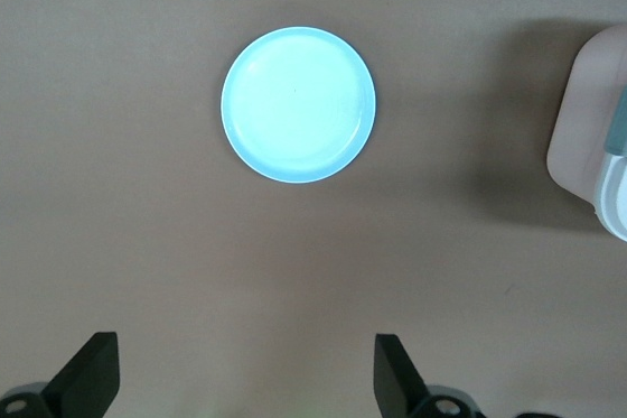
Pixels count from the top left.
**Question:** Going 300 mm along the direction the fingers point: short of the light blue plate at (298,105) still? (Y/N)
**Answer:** Y.

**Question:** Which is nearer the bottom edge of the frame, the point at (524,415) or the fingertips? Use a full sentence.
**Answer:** The point at (524,415) is closer to the bottom edge than the fingertips.

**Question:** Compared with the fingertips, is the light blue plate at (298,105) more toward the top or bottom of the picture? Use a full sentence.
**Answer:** The light blue plate at (298,105) is nearer the top of the picture than the fingertips.

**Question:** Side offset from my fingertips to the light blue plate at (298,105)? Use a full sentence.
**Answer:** Compared with the fingertips, the light blue plate at (298,105) sits off to the side by 0.041 m right.

